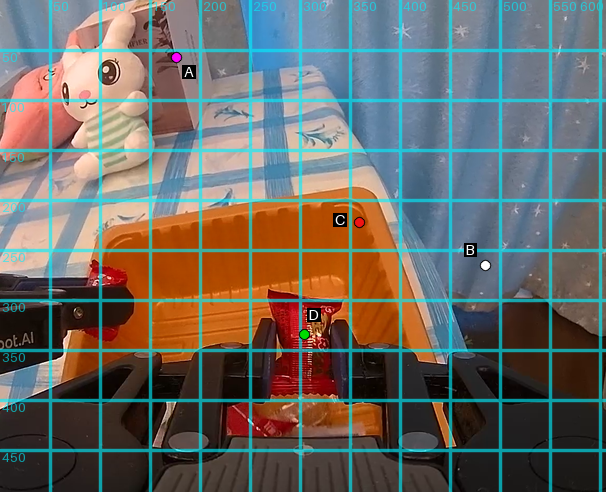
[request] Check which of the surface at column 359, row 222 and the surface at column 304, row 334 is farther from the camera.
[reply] The surface at column 359, row 222.
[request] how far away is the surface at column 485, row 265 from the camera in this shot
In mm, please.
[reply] 972 millimetres.
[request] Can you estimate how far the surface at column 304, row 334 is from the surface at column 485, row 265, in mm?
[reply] 963 millimetres.
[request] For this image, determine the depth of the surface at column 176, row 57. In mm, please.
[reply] 434 millimetres.
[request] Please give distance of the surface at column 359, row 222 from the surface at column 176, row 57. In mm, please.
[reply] 334 millimetres.
